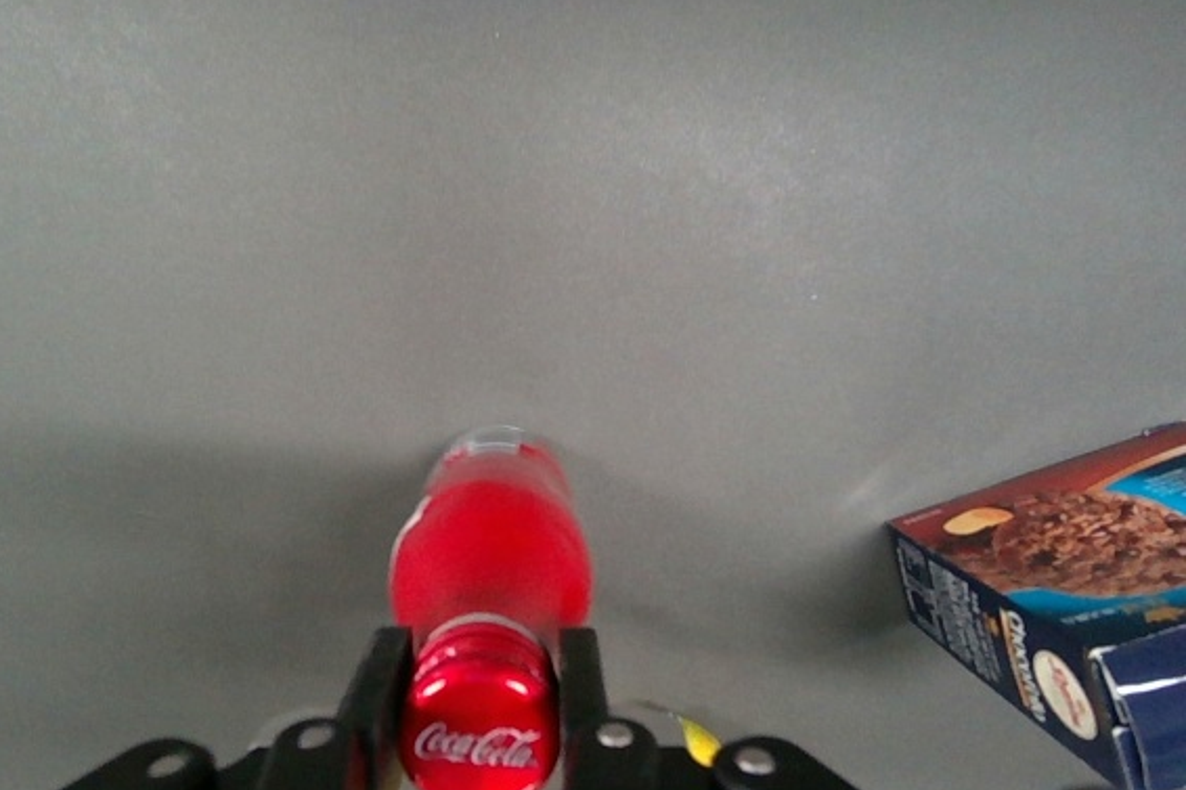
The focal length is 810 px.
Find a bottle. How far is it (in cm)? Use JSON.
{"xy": [489, 560], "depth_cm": 16.7}
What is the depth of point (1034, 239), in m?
0.278
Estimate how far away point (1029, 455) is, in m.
0.287
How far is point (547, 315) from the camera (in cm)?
27.6
